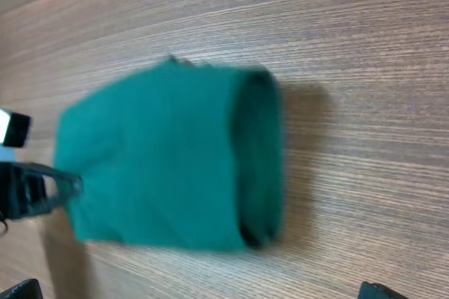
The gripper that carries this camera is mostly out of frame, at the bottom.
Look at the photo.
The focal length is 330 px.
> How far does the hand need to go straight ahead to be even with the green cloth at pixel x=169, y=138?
Around 189 mm.
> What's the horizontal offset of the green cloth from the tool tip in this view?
Left by 33 mm.
